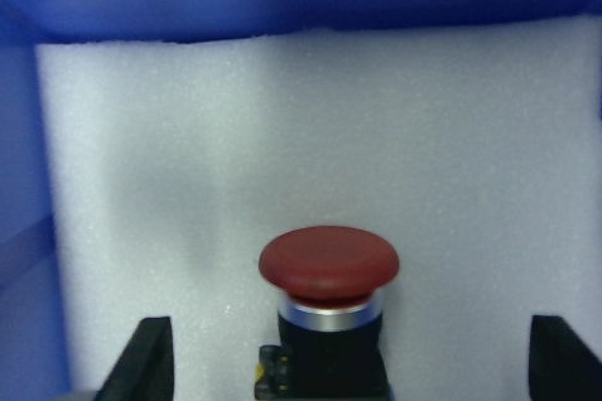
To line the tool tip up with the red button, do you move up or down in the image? up
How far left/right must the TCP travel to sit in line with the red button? 0.8 cm left
